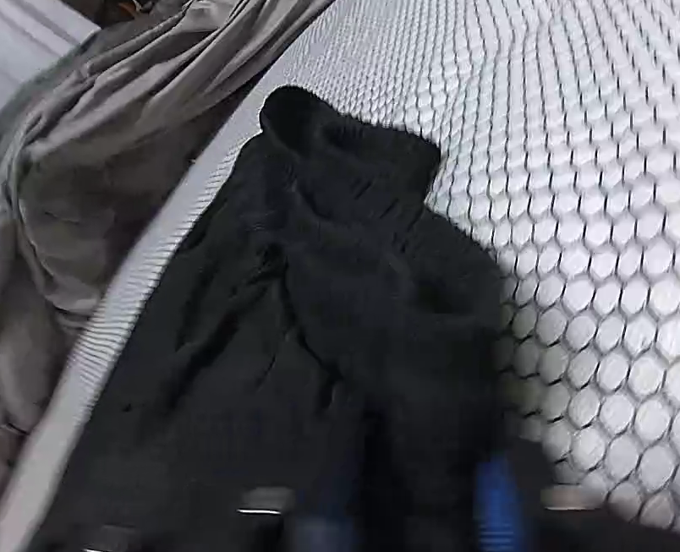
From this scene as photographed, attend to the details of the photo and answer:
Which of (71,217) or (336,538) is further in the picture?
(71,217)

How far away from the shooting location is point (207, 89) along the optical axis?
0.627m

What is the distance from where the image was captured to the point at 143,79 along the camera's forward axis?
588 millimetres

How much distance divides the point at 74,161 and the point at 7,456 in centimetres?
53.9

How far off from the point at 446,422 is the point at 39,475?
706 millimetres

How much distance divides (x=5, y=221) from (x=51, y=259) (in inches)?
3.63

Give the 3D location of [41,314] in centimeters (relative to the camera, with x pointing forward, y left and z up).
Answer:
(70.7, 46.4, -5.8)

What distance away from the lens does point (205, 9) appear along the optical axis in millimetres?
611

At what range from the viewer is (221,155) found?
576 millimetres

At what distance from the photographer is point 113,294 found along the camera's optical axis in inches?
26.91

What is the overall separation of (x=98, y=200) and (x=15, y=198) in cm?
13.9

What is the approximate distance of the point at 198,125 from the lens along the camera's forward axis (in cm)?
68.4

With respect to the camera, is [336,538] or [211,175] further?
[211,175]

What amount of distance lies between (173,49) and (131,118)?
102 millimetres

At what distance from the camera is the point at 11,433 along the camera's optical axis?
2.423ft

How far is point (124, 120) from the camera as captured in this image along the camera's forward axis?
0.602m

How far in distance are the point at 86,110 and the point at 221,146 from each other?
185 mm

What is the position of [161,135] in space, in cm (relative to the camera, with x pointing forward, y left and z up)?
(66.7, 24.7, 18.9)

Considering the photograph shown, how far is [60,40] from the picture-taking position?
4.411 ft

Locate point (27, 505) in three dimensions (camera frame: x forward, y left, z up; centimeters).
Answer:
(59.8, 46.1, -32.5)
